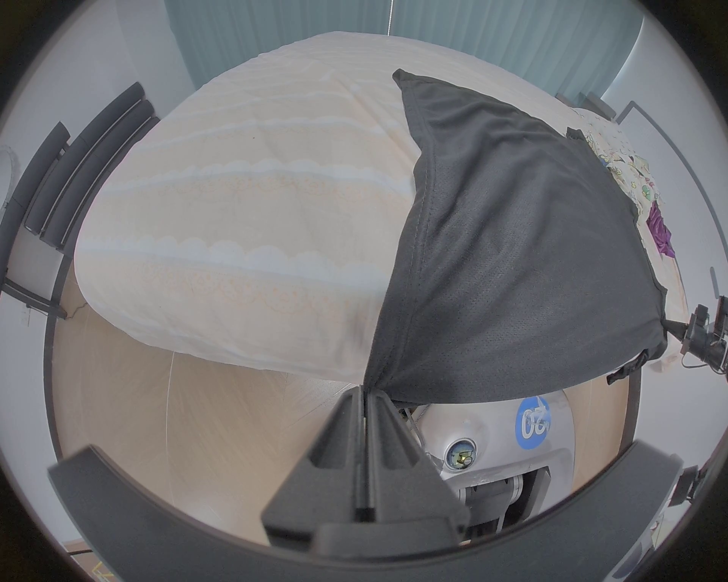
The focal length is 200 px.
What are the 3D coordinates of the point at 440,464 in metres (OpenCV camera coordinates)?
(0.108, 0.241, 0.206)

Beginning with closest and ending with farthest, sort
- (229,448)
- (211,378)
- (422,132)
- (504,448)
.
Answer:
(422,132) < (504,448) < (229,448) < (211,378)

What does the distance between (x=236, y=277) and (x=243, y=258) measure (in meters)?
0.012

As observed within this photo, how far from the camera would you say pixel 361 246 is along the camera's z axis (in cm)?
11.0

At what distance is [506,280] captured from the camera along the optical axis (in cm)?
10.6

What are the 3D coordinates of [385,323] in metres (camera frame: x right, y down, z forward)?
(0.012, 0.017, 0.102)

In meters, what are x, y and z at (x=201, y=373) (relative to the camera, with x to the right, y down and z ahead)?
(-0.492, 0.252, 0.469)

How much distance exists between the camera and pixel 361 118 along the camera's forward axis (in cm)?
15.3

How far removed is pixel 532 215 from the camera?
12.0 cm

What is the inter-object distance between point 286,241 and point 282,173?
6.0 centimetres

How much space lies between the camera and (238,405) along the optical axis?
1.469 feet

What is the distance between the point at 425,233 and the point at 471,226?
0.033m

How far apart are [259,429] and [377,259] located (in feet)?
1.910

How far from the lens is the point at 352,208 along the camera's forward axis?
117 millimetres

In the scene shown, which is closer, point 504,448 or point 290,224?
point 290,224

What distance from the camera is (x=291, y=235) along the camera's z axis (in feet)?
0.357

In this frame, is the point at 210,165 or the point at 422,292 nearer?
the point at 422,292

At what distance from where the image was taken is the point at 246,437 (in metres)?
0.413

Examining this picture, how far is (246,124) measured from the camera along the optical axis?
0.148 m

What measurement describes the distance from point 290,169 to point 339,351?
129 millimetres

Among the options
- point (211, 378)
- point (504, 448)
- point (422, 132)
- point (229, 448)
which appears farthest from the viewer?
point (211, 378)

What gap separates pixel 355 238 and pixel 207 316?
10.4 centimetres

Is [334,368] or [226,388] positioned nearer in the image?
[334,368]
